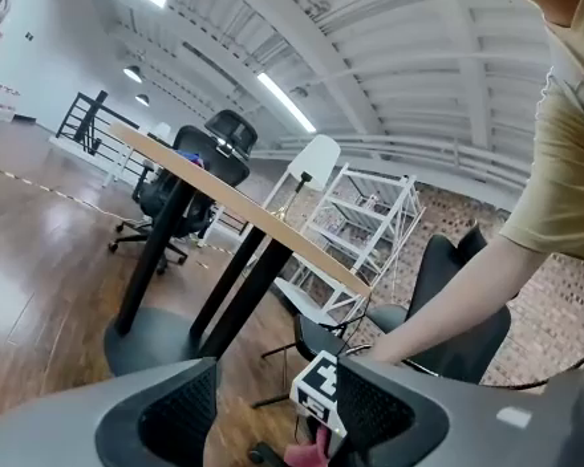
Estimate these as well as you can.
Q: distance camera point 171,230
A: Maybe 0.634 m.
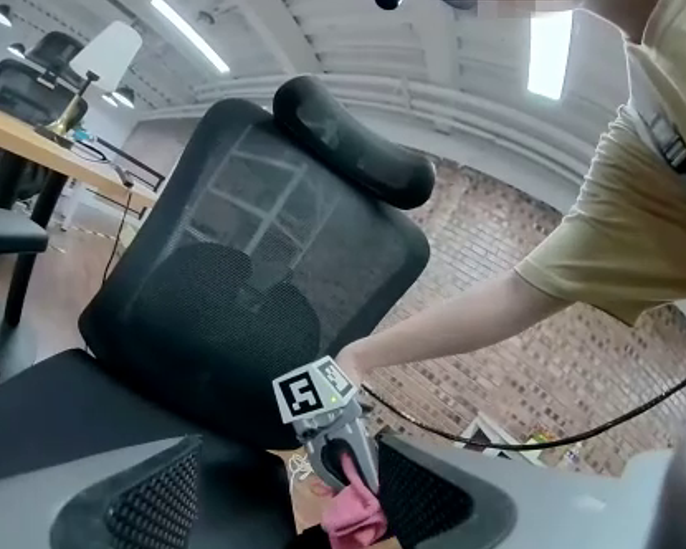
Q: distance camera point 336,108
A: Maybe 0.474 m.
